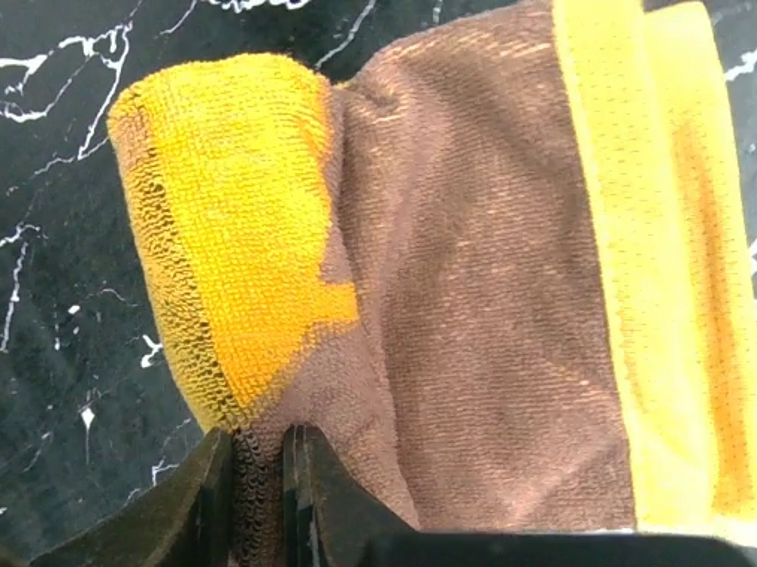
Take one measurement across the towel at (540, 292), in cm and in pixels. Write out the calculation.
Actual size ≈ 12.3 cm
Edges: (172, 371), (746, 249)
Apparent size = √((746 - 172)² + (371 - 249)²) = 587 px
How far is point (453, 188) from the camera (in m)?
0.152
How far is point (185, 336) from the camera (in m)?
0.132
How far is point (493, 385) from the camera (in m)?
0.153
